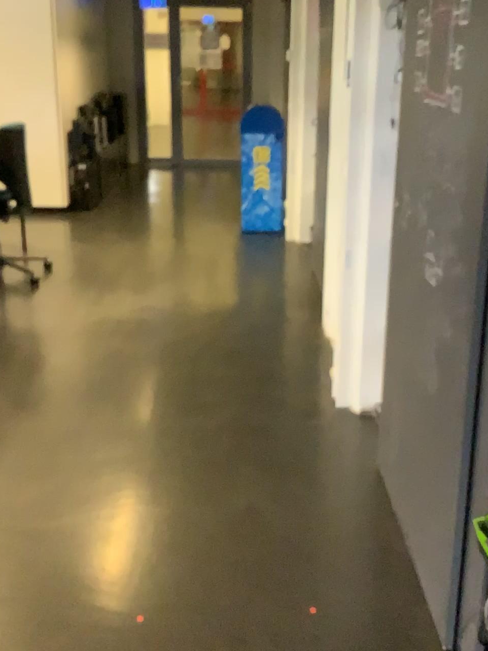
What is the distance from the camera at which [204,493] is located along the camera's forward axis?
9.94 ft

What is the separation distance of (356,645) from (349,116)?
79.3 inches

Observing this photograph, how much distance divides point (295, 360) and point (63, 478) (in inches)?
60.0

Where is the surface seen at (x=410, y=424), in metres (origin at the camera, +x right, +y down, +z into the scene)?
(0.53, 0.32, 2.62)

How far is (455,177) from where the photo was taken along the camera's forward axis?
206cm

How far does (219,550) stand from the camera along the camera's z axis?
2.70 metres

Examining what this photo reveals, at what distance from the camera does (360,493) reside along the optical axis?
3022 mm

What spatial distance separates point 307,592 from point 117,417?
4.59ft

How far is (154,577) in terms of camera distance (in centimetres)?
257

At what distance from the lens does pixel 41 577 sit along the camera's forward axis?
258 centimetres

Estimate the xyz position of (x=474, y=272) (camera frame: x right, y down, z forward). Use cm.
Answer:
(56, -13, 196)

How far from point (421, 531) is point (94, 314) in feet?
8.90

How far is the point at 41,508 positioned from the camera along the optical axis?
2935mm

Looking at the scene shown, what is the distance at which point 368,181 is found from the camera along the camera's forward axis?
3.22 meters

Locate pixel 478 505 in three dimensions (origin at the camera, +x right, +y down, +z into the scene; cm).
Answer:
(59, 45, 206)

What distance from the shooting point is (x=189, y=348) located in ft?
14.3
